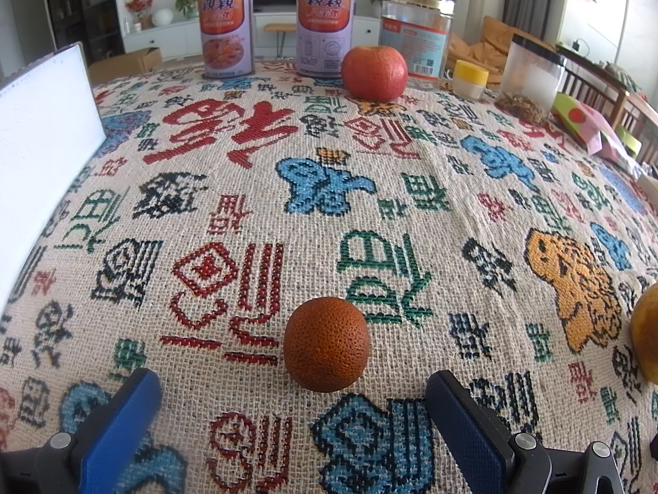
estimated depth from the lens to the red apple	9 in
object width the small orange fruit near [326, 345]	1 in
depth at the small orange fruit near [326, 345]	4 in
